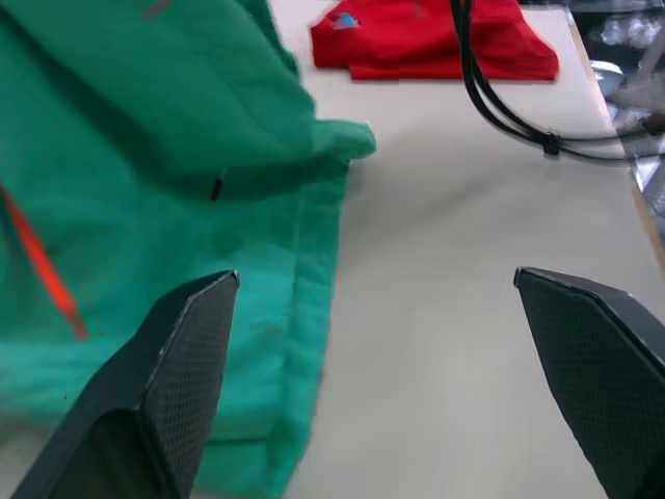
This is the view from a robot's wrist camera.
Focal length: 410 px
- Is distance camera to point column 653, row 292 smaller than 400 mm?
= yes
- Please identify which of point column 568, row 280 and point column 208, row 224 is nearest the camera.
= point column 568, row 280
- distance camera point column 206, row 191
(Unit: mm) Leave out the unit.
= 241
